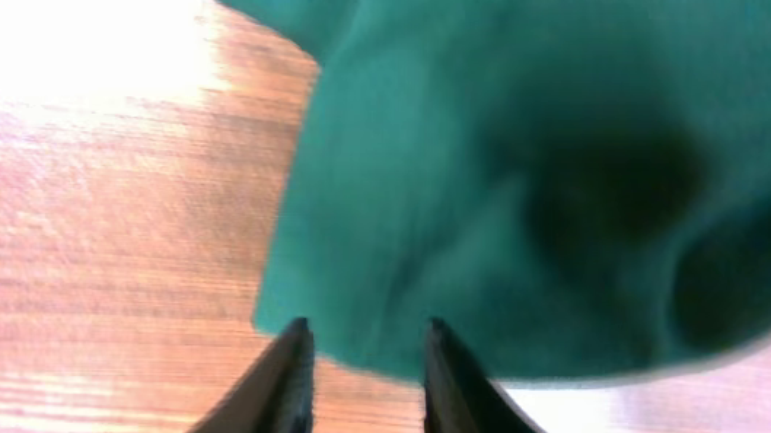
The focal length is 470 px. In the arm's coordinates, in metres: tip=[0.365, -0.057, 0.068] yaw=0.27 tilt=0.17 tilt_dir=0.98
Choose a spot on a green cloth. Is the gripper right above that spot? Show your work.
Green cloth: at (564, 184)
Going straight down, the gripper lands at: (342, 199)
Error right in the image ~ 0.080 m
Error up in the image ~ 0.003 m
Image right, in the arm's axes = (cos(yaw), sin(yaw)) = (cos(0.27), sin(0.27)) = (0.964, 0.267)
Image up, in the arm's axes = (-sin(yaw), cos(yaw)) = (-0.267, 0.964)
Move = error right * image right + error up * image up = 0.080 * (0.964, 0.267) + 0.003 * (-0.267, 0.964) = (0.076, 0.024) m
New position = tip + move = (0.365, -0.057) + (0.076, 0.024) = (0.441, -0.033) m
Length of the move = sqrt(0.076**2 + 0.024**2) = 0.080 m
Lined up (within 0.02 m)? 0.080 >= 0.02, so no
